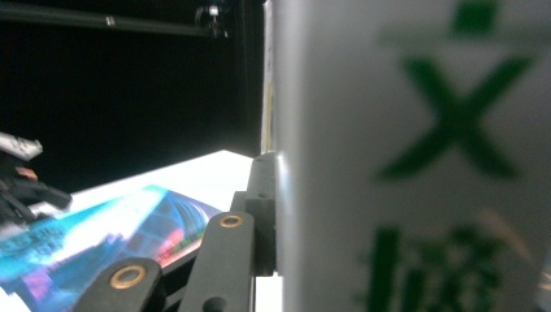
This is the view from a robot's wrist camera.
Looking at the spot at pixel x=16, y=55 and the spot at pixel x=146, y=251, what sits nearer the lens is the spot at pixel x=146, y=251.
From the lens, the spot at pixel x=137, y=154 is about 1325mm away.
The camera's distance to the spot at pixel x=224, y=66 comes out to 1612mm.
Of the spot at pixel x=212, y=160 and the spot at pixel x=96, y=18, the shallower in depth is the spot at pixel x=212, y=160.
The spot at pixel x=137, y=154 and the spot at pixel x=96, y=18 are 578mm apart.
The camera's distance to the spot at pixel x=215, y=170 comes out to 617mm.
